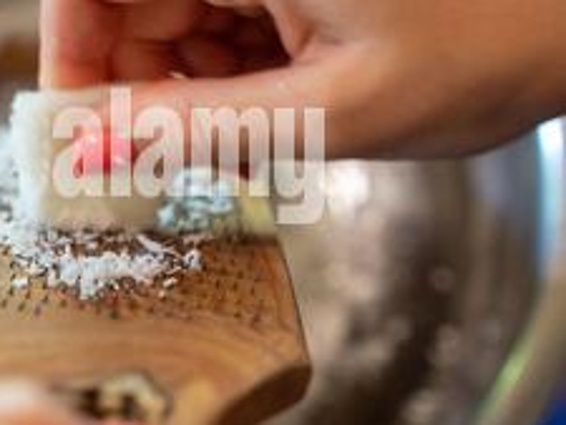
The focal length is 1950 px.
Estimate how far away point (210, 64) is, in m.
0.501
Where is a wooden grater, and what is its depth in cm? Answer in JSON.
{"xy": [101, 338], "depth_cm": 42.5}
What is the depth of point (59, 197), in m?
0.464
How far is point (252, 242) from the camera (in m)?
0.470
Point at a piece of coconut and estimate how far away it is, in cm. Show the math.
Location: (69, 172)
Edges: (16, 96), (124, 230)
Size in the image = sqrt((124 - 16)^2 + (230 - 96)^2) = 172 px
Physical size: about 4.1 cm
Depth = focal length * physical size / size in the image = 1950 * 4.1 / 172 = 46.5 cm
